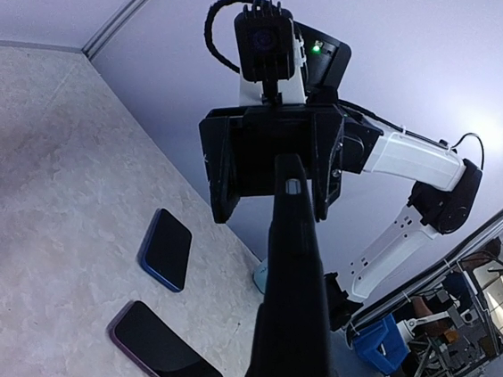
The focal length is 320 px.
1. Would the gripper still be short of the phone near [137, 331] after advancing 3 in in the direction it points?
Yes.
2. left or right of the gripper, the phone near [137, 331]?
left
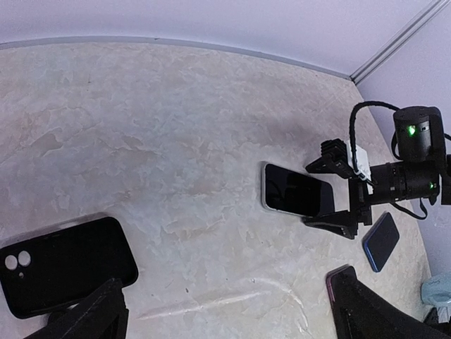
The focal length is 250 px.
3. Would the gripper still be short of the black phone case near [74, 259] after advancing 7 in in the direction it points?
No.
4. left or right of the gripper, the black phone case near [74, 259]?
left
